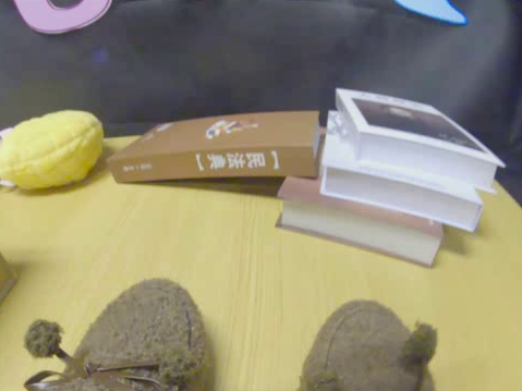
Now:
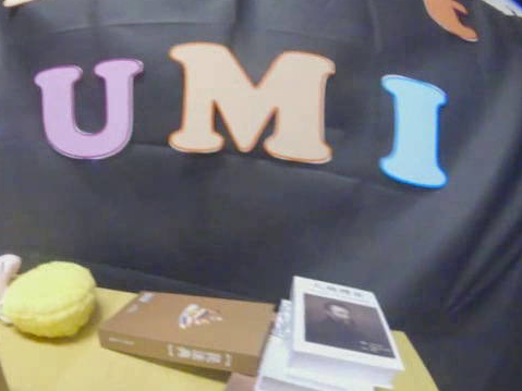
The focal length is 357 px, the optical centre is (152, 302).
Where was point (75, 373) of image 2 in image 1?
[84, 215]
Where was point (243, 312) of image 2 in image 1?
[283, 118]
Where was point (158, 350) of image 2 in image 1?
[184, 165]
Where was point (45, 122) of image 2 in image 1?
[20, 12]
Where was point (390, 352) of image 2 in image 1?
[479, 147]
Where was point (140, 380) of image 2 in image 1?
[167, 209]
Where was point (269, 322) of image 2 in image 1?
[319, 127]
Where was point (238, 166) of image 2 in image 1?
[238, 3]
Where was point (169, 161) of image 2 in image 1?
[161, 11]
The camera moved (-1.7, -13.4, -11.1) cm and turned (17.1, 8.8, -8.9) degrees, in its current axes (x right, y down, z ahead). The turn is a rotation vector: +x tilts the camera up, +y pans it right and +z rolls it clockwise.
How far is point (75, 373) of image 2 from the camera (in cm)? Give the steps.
Same point in image 1: (84, 215)
Lens distortion: too large to triangulate
Depth ~ 52.6 cm
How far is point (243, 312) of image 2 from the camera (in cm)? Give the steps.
Same point in image 1: (283, 118)
Lens distortion: too large to triangulate
Depth ~ 58.0 cm
